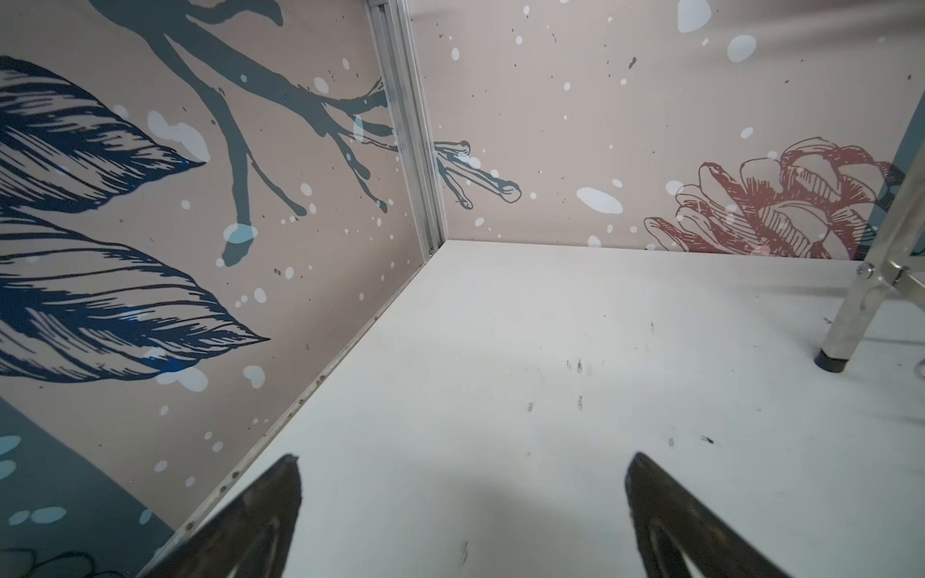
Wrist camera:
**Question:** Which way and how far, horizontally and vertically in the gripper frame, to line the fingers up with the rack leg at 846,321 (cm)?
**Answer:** Right by 28.2 cm and down by 4.2 cm

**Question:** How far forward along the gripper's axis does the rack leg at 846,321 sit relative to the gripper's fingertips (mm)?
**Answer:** 133 mm

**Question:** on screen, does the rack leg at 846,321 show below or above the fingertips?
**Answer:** Above

